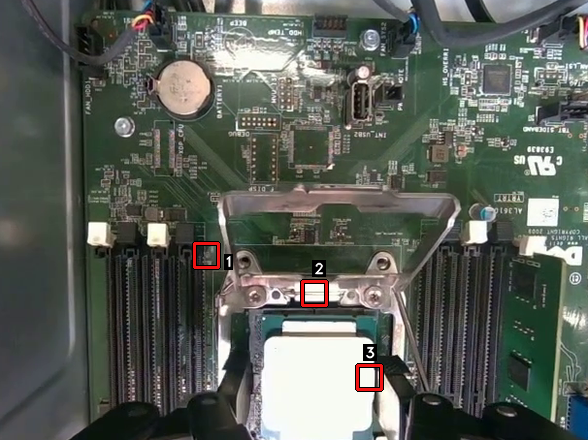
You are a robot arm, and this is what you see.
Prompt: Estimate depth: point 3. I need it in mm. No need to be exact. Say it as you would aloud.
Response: one hundred forty-five millimetres

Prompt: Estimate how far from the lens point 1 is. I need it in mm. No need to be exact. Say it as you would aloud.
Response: one hundred fifty-three millimetres

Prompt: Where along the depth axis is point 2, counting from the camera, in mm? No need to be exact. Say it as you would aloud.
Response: one hundred forty-eight millimetres

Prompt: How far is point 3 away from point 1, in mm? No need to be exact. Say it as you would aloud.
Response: seventy-nine millimetres

